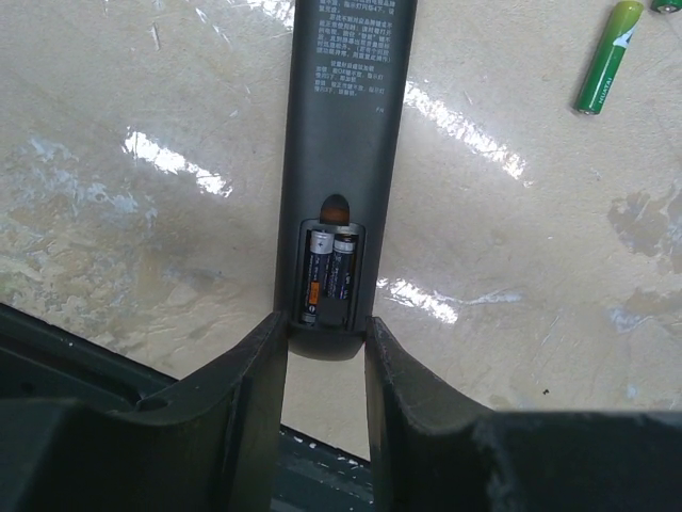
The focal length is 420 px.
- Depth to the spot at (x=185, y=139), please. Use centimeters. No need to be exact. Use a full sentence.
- The z-distance from the camera to the spot at (x=185, y=139) is 18 cm.
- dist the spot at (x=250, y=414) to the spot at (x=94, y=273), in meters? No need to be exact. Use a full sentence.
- The straight-line distance between the spot at (x=250, y=414) and the spot at (x=94, y=273) is 0.14 m.
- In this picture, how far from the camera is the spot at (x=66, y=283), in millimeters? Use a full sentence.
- The distance between the lens and the spot at (x=66, y=283) is 194 mm.
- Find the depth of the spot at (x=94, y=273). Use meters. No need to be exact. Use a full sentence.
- From the lens, the spot at (x=94, y=273) is about 0.19 m away.
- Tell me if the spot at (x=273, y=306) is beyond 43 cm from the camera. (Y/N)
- N
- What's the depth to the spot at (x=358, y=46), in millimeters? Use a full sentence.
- Relative to the camera, the spot at (x=358, y=46) sits at a depth of 157 mm.
